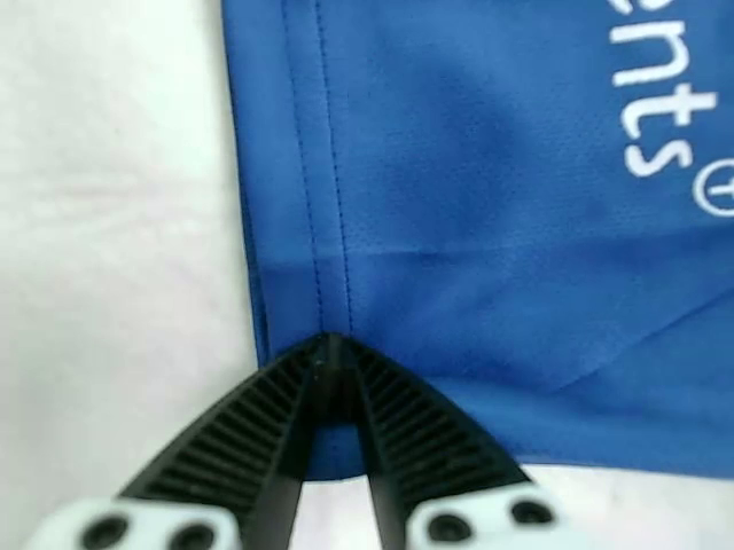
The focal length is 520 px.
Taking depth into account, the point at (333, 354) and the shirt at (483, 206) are 0.048 meters apart.
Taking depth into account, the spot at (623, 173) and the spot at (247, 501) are 0.101 meters apart.
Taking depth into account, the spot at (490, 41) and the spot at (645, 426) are 0.093 meters apart.
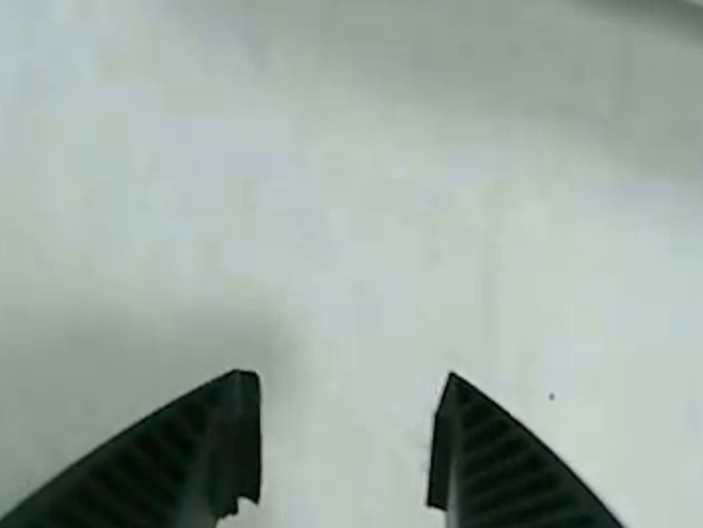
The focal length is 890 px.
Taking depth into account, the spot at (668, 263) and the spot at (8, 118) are 0.124 meters apart.
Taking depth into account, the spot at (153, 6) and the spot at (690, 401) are 0.122 meters apart.
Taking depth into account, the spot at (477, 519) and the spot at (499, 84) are 0.098 meters apart.
